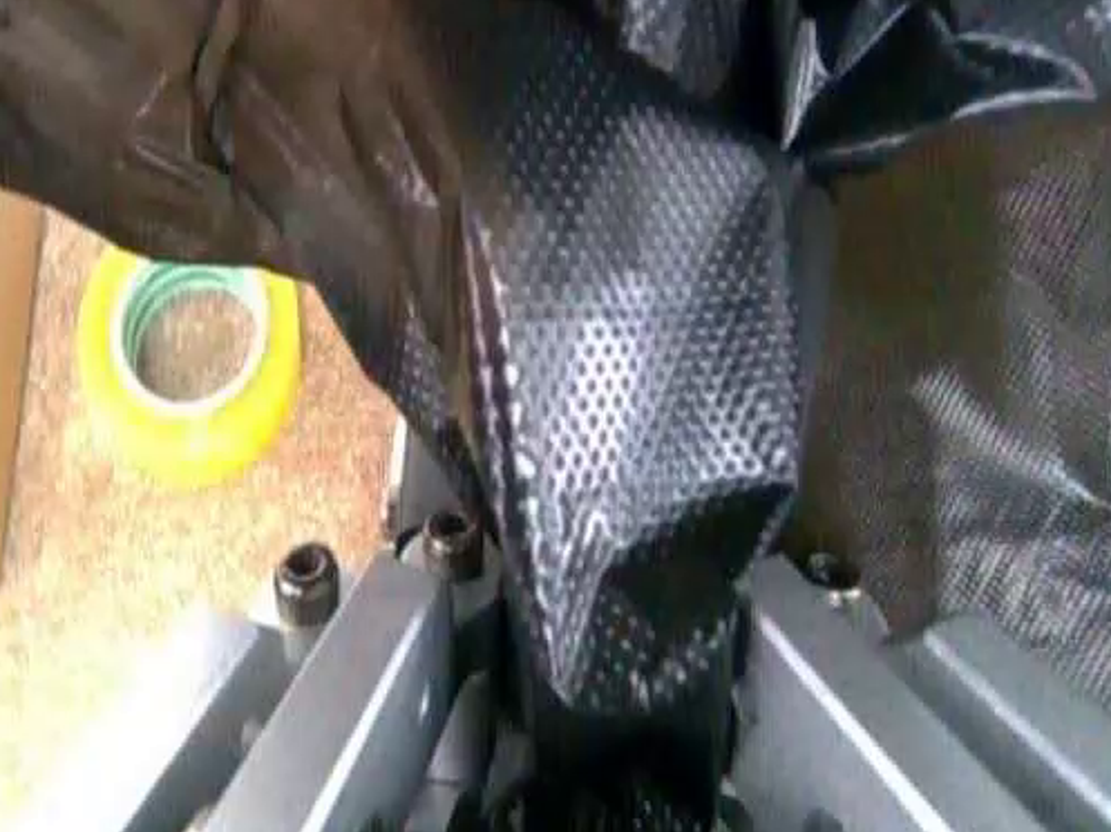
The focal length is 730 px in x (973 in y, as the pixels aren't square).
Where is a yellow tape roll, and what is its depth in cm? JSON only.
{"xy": [193, 443], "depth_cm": 40.1}
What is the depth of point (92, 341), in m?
0.407
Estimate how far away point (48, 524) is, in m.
0.406
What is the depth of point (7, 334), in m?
0.412
